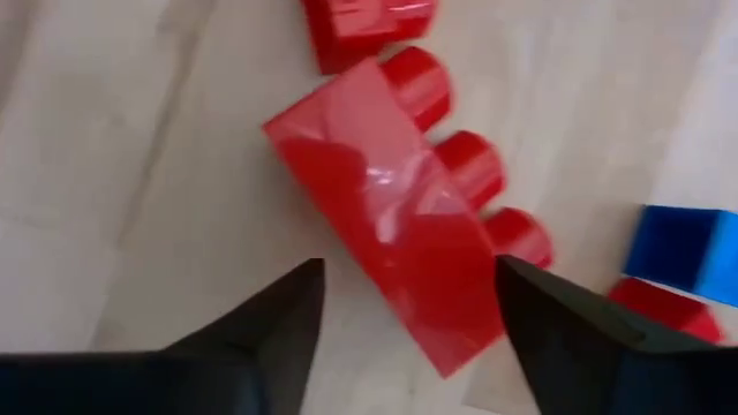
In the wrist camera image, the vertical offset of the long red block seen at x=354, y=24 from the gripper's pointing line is 68mm up.
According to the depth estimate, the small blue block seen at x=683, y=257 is 137mm from the camera.
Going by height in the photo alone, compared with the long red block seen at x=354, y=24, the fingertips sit lower.
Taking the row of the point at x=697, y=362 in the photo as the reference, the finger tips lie above it.
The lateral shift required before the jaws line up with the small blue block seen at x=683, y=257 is 104mm right.
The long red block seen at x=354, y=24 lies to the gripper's left.
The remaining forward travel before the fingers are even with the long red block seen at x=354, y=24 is 23mm.
